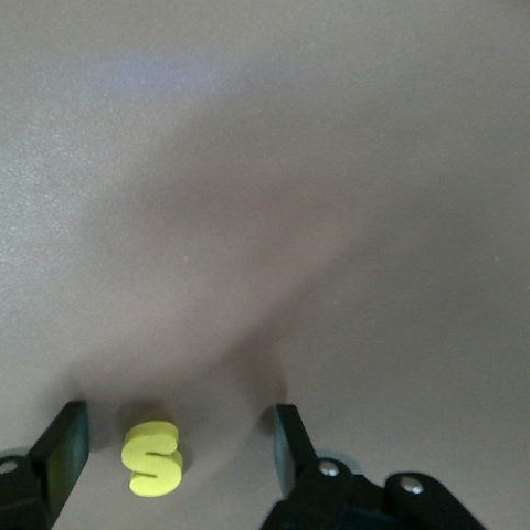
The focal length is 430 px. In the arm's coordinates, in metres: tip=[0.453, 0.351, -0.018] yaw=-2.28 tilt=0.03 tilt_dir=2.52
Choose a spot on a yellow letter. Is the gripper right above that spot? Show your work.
Yellow letter: pixel (149, 453)
Spot straight below the gripper: (184, 422)
Error right in the image ≈ -0.011 m
Error up in the image ≈ 0.000 m
Image right, in the arm's axes = (cos(yaw), sin(yaw)) = (cos(-2.28), sin(-2.28)) = (-0.651, -0.759)
Image up, in the arm's axes = (-sin(yaw), cos(yaw)) = (0.759, -0.651)
Move = error right × image right + error up × image up = -0.011 × (-0.651, -0.759) + 0.000 × (0.759, -0.651) = (0.007, 0.008) m
Target = tip + move = (0.453, 0.351) + (0.007, 0.008) = (0.460, 0.359) m
Length of the move = √(0.007² + 0.008²) = 0.011 m
Lined up (within 0.02 m)? 0.011 < 0.02, so yes
